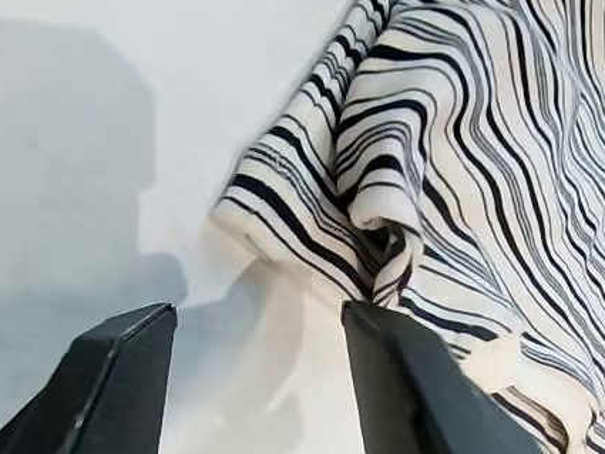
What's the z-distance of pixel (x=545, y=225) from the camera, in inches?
about 8.2 inches
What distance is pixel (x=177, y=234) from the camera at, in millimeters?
about 115 millimeters
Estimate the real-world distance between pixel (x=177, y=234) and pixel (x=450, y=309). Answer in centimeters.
about 9.1 centimeters
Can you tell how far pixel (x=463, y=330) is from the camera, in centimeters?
about 14.4 centimeters
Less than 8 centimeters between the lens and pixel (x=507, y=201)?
no
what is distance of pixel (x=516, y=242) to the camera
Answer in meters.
about 0.190 meters
